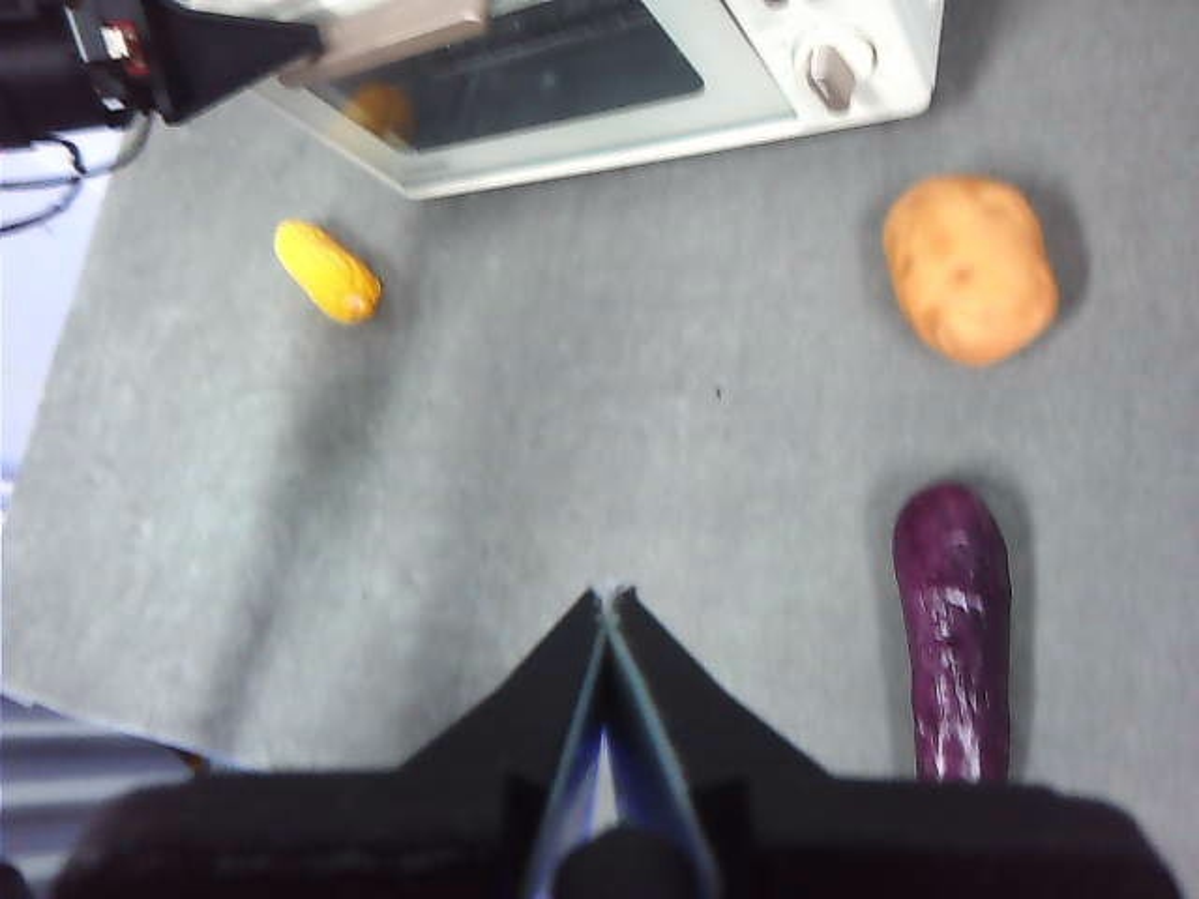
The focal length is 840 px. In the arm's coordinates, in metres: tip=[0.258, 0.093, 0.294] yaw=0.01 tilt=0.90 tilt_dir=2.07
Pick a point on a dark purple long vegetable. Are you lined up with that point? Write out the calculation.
Dark purple long vegetable: at (950, 551)
Spot straight below the gripper: (929, 724)
Gap right in the picture ~ 0.019 m
Gap up in the picture ~ 0.065 m
Picture right, in the arm's axes = (cos(yaw), sin(yaw)) = (cos(0.01), sin(0.01)) = (1.000, 0.010)
Picture up, in the arm's axes = (-sin(yaw), cos(yaw)) = (-0.010, 1.000)
Move = gap right * picture right + gap up * picture up = 0.019 * (1.000, 0.010) + 0.065 * (-0.010, 1.000) = (0.018, 0.065) m
Goal = tip + move = (0.258, 0.093) + (0.018, 0.065) = (0.276, 0.158) m
Distance to move = sqrt(0.018**2 + 0.065**2) = 0.067 m
Lined up (within 0.02 m)? 0.067 >= 0.02, so no
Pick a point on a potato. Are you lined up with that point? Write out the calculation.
Potato: at (963, 242)
Spot straight below the gripper: (929, 724)
Gap right in the picture ~ 0.044 m
Gap up in the picture ~ 0.189 m
Picture right, in the arm's axes = (cos(yaw), sin(yaw)) = (cos(0.01), sin(0.01)) = (1.000, 0.010)
Picture up, in the arm's axes = (-sin(yaw), cos(yaw)) = (-0.010, 1.000)
Move = gap right * picture right + gap up * picture up = 0.044 * (1.000, 0.010) + 0.189 * (-0.010, 1.000) = (0.042, 0.189) m
Goal = tip + move = (0.258, 0.093) + (0.042, 0.189) = (0.300, 0.282) m
Distance to move = sqrt(0.042**2 + 0.189**2) = 0.194 m
Lined up (within 0.02 m)? 0.194 >= 0.02, so no
